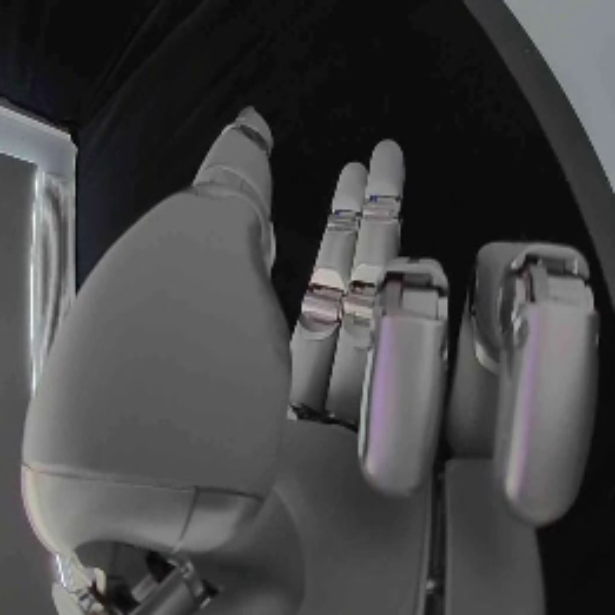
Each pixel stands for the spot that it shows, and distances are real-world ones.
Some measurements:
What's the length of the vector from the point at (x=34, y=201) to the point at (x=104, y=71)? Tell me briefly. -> 23.0 in or so.
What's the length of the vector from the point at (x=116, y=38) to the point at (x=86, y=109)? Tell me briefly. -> 14.0 in or so.
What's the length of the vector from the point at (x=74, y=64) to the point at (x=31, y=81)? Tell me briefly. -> 8.4 in or so.
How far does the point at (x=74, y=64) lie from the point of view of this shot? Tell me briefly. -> 37.2 in or so.
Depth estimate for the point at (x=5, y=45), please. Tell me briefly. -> Around 27.1 in.
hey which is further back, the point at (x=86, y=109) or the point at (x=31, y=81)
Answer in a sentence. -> The point at (x=86, y=109), it's more distant.
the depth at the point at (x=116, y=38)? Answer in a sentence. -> It's 38.3 in away.
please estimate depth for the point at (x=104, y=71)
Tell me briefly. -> Approximately 41.7 in.
